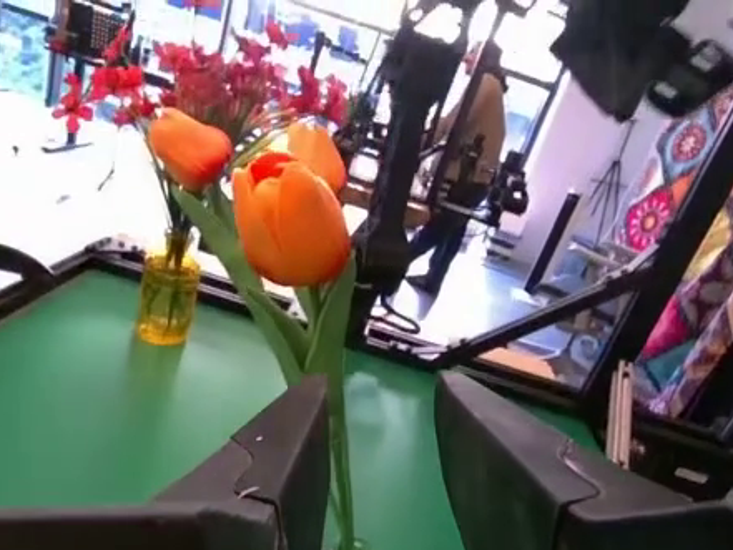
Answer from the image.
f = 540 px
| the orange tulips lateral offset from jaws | 0.022m left |
